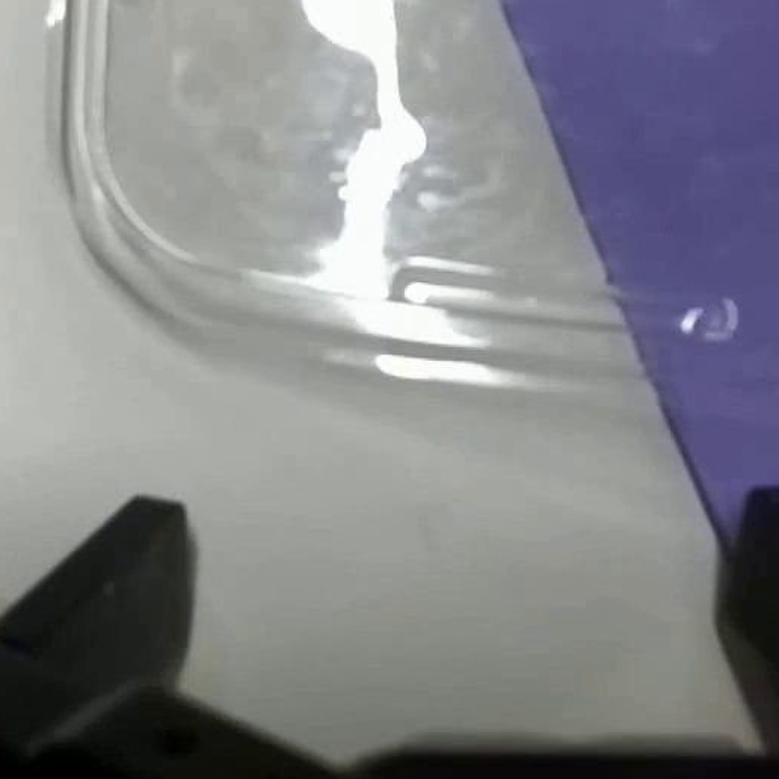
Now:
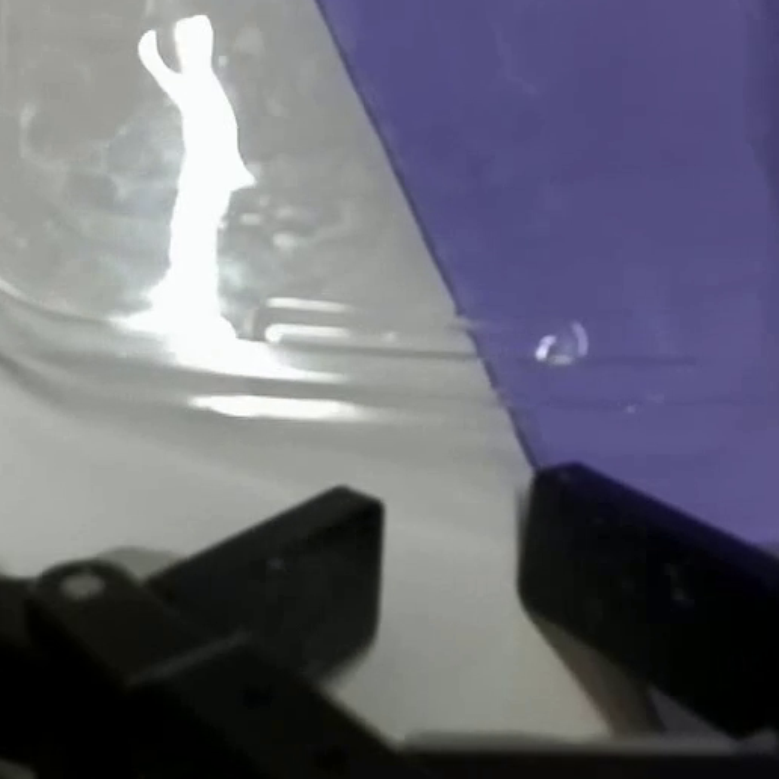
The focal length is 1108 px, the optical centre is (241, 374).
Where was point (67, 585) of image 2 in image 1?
on the gripper
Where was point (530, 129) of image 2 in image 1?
[696, 89]
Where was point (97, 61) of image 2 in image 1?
[251, 10]
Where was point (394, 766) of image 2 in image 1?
on the gripper
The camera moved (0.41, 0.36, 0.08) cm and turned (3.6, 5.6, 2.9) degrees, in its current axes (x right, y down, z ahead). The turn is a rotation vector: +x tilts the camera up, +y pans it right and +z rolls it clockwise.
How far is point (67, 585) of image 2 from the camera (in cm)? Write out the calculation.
Match in image 1: it moves with the camera, so can't triangulate
Estimated depth ≈ 11.8 cm
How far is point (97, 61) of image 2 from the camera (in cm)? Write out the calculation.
Match in image 1: (251, 10)
Lens distortion: small
Without the rotation = (251, 10) rotated by (-3.6, -5.6, -2.9) degrees = (127, 87)
Parallax in x = 127 - 97 = 30 px
Pixels from centre = 127 - 241 = -114 px
Depth = (focal length × move right - pixels from centre × move ahead) / parallax = (1108 × 0.41 - (-114) × 0.08) / 30 = (454.28 - (-9.12)) / 30 = 463.4 / 30 = 15.4 cm
